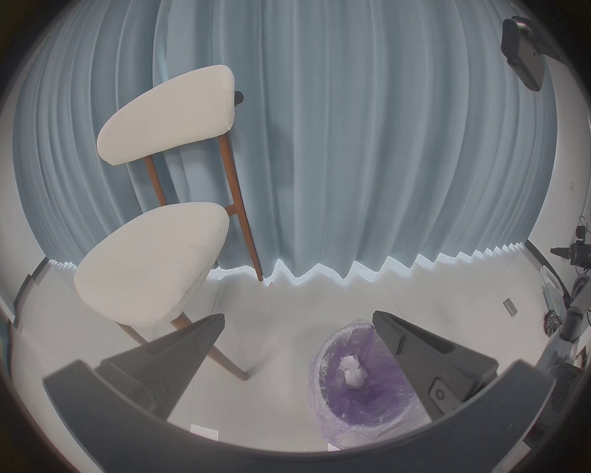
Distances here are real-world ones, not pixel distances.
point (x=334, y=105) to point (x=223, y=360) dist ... 73 cm
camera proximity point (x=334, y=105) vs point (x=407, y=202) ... point (x=334, y=105)
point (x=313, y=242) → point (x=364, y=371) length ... 50 cm
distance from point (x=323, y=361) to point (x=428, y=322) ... 57 cm
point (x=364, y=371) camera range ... 34 cm
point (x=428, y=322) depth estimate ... 50 cm
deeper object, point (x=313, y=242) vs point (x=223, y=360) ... point (x=313, y=242)
